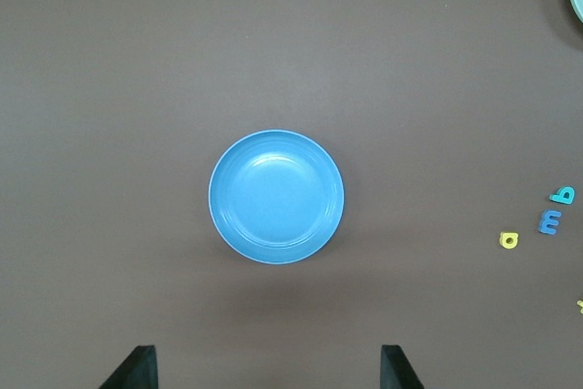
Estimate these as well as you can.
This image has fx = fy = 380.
Prompt: Is the robot's tool lined up with the blue plate near (276, 185), allowing 3 cm of error?
[A] Yes [B] No
Response: B

Prompt: What is the remaining forward travel for the fingers to reach the blue plate near (276, 185)?
[A] 67.9 cm [B] 41.2 cm [C] 25.0 cm
Response: B

